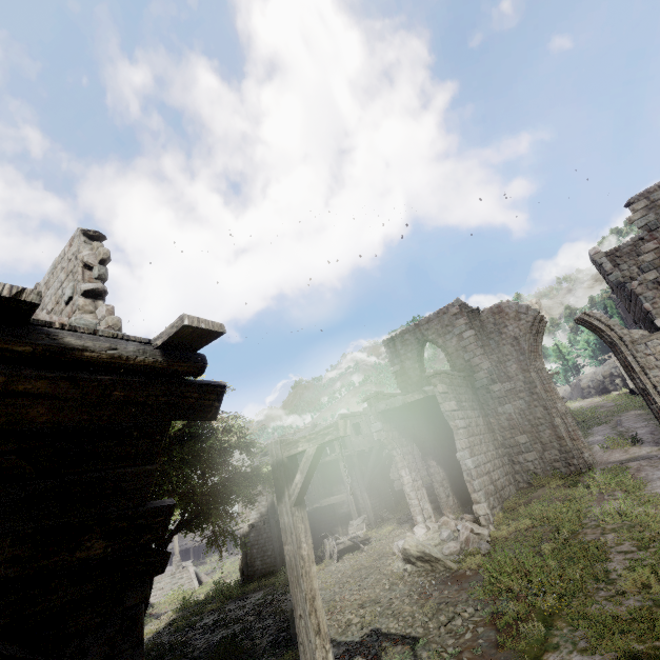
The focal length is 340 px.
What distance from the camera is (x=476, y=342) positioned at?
19.6m

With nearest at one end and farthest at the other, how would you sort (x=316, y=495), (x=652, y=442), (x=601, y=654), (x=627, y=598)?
(x=601, y=654) → (x=627, y=598) → (x=652, y=442) → (x=316, y=495)

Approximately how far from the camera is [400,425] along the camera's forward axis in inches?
698

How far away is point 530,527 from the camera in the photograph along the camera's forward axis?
11.8 m

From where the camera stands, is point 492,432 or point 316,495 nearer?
point 492,432

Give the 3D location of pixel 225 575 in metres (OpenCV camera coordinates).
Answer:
(-9.35, 22.15, 30.22)

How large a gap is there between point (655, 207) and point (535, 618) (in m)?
18.4

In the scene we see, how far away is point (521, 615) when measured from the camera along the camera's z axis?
7.36 meters

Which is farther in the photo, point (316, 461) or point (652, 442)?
point (652, 442)

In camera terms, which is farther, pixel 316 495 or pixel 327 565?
pixel 316 495

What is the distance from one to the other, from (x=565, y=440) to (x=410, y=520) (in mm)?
9904

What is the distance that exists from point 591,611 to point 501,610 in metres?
2.02

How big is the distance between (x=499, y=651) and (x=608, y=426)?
2281 cm

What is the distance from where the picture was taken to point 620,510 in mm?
10008

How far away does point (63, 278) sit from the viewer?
25.2 ft

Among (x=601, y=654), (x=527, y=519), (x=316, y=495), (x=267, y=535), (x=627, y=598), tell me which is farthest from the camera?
(x=316, y=495)

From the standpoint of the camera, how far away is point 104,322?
6.32 meters

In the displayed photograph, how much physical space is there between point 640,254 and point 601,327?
316 inches

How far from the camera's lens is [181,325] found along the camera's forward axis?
3.24 metres

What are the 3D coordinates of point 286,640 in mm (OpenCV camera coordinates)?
(-1272, 9257, 9965)

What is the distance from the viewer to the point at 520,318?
61.5 feet

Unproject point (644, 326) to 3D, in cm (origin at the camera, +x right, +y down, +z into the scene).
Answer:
(1712, -14, 1830)

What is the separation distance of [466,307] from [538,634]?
673 inches
